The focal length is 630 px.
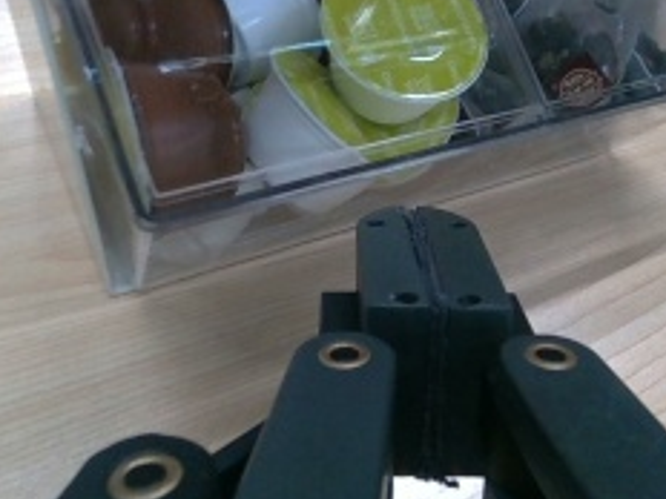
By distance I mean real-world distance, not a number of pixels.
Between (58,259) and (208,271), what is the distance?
5.4cm

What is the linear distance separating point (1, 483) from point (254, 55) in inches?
5.94

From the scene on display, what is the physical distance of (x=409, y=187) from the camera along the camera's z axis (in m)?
0.24

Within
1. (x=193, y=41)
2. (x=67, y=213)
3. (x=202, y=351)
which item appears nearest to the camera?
(x=193, y=41)

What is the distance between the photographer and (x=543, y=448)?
0.207ft

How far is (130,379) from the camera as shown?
0.674ft

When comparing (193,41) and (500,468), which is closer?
(500,468)

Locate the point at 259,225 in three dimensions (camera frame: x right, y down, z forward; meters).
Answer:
(-0.024, -0.008, 0.212)

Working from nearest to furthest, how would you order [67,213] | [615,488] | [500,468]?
[615,488]
[500,468]
[67,213]

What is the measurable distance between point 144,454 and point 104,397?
0.15 metres

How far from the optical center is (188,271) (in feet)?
0.73

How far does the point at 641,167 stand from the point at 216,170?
244mm

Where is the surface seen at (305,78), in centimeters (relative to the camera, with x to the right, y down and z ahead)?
(-0.8, -5.0, 18.6)

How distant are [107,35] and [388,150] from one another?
0.09 m

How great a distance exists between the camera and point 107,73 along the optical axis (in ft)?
0.51

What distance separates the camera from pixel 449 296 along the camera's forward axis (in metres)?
0.09

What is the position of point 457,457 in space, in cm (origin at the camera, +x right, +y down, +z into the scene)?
(1.8, 3.0, 8.9)

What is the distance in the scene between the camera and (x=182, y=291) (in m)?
0.23

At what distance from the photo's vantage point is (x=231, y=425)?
199 millimetres

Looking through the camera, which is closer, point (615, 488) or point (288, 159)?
point (615, 488)

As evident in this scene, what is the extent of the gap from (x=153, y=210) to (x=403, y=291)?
0.259 feet

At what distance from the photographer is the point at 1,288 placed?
22.3 cm

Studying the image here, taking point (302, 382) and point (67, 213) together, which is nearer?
point (302, 382)
